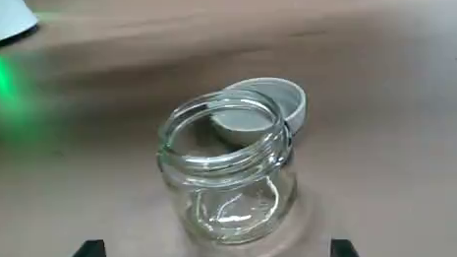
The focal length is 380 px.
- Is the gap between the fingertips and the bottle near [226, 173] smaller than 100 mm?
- Yes.
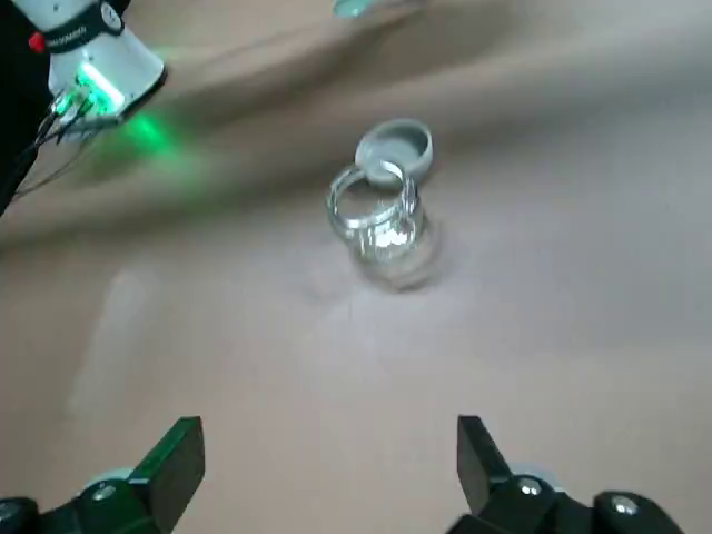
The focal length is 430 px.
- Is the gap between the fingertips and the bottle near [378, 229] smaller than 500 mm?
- Yes.
